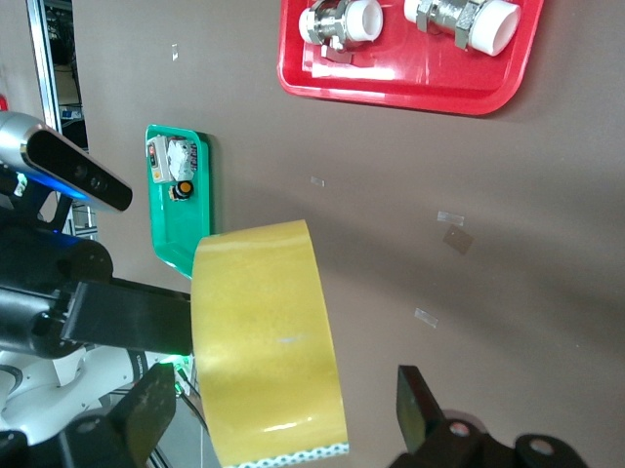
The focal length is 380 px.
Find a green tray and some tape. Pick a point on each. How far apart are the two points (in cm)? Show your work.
Green tray: at (181, 223), depth ≈ 91.2 cm
Tape: at (270, 389), depth ≈ 13.8 cm
Difference in the image plane ≈ 31.8 cm
Depth difference = 91.2 - 13.8 = 77.4 cm
Total distance = √(difference in the image plane² + depth difference²) = √(31.8² + 77.4²) = 83.7 cm
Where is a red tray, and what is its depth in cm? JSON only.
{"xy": [413, 68], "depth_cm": 42.1}
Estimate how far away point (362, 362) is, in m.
0.564
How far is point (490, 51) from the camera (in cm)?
33.3
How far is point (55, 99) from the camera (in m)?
1.826
